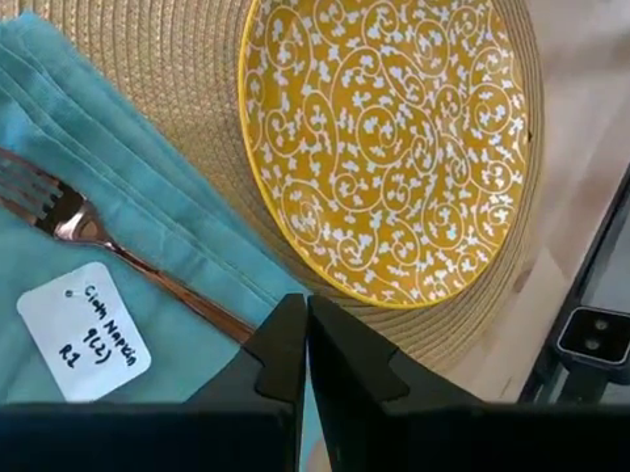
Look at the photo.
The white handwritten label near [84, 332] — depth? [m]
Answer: ~0.173 metres
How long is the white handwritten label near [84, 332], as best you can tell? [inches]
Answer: ~2.1 inches
